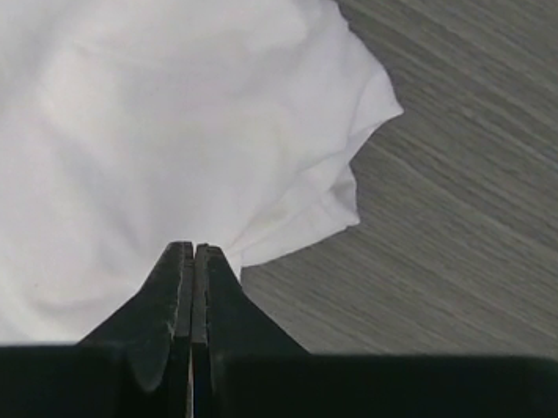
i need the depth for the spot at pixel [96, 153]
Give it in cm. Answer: 19.2 centimetres
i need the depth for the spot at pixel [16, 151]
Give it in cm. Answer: 18.5 centimetres
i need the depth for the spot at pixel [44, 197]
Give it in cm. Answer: 19.0 centimetres
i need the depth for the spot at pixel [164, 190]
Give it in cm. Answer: 19.9 centimetres
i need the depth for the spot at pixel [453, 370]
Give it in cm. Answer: 3.6 centimetres
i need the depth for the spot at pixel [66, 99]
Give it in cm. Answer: 18.6 centimetres
